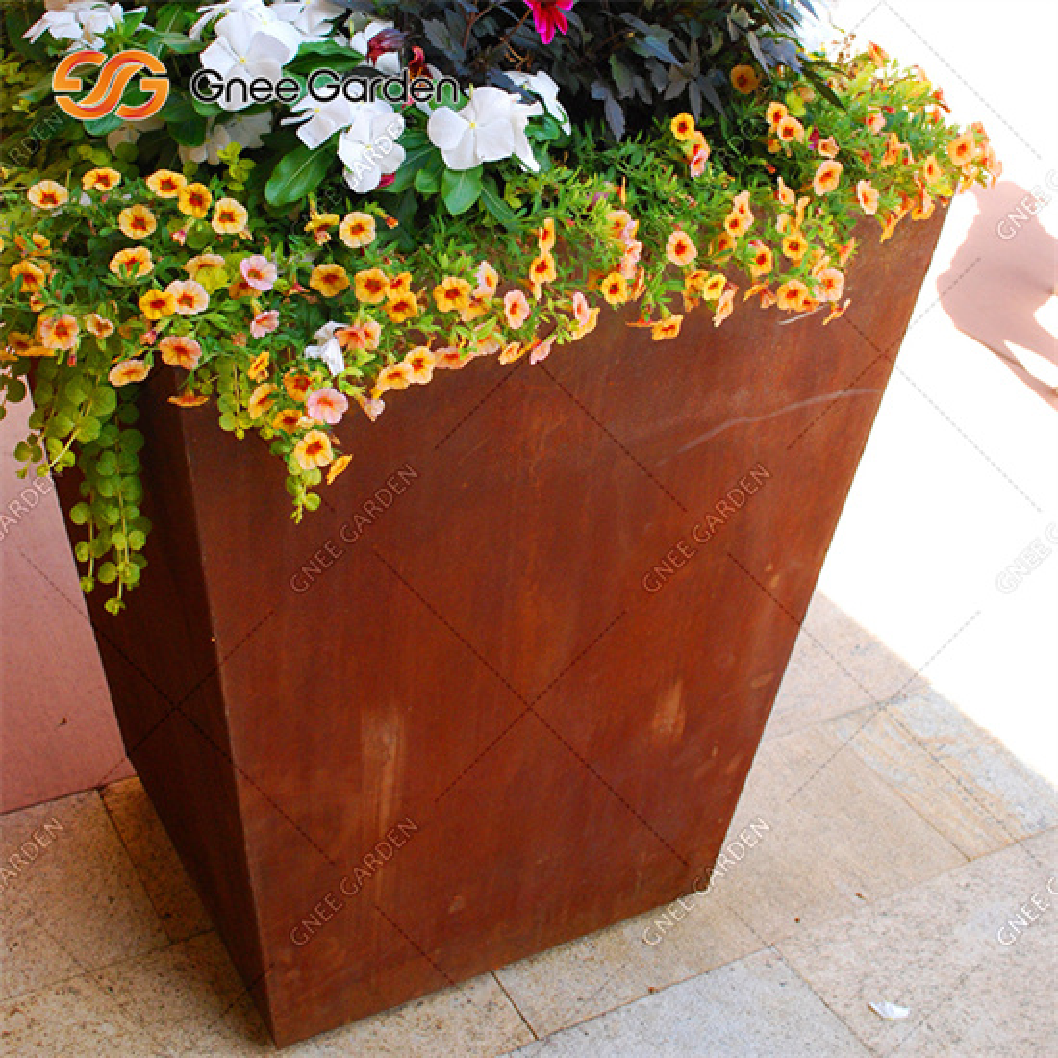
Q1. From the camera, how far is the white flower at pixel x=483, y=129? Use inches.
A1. 37.8

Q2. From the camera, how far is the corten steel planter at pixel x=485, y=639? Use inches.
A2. 45.9

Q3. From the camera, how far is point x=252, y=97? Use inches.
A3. 37.7

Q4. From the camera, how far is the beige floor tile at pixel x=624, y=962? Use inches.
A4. 55.7

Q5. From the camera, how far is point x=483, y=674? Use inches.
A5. 46.6

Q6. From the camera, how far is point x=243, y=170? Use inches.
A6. 38.0

